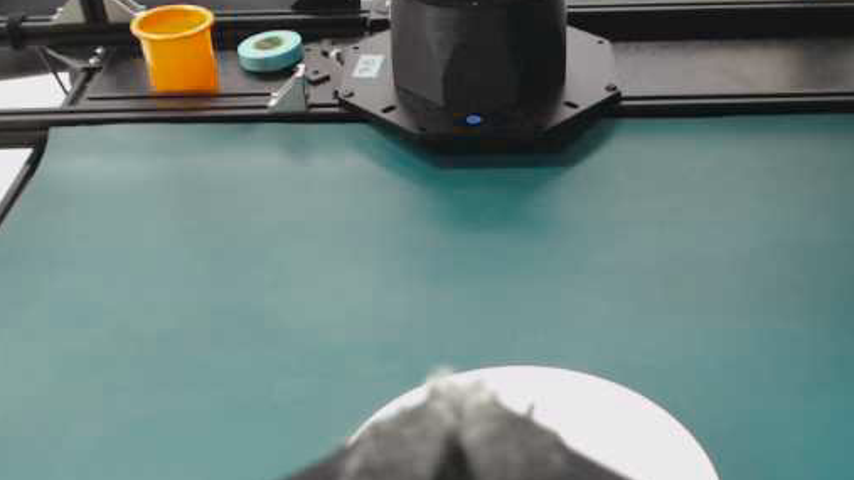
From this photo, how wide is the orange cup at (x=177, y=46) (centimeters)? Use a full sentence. The real width of the orange cup at (x=177, y=46) is roughly 5.4 centimeters.
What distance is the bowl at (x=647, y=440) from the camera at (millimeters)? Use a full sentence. The bowl at (x=647, y=440) has a depth from the camera of 459 millimeters.
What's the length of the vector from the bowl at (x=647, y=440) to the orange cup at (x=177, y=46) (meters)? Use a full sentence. The distance from the bowl at (x=647, y=440) to the orange cup at (x=177, y=46) is 0.537 meters.
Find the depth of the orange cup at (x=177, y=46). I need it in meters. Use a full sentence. From the viewpoint of this photo, the orange cup at (x=177, y=46) is 0.817 meters away.
